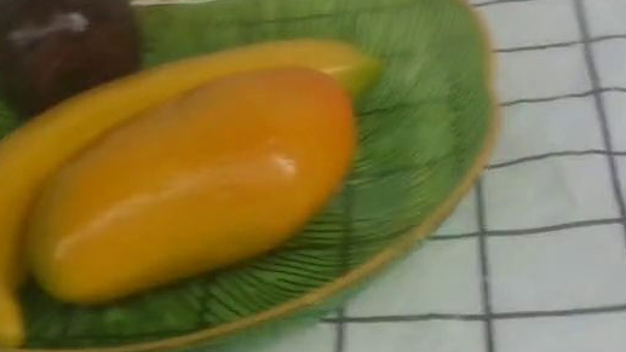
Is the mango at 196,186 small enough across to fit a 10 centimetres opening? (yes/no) Yes.
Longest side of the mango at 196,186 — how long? 11.6 centimetres.
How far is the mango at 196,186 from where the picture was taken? 34.4 centimetres.
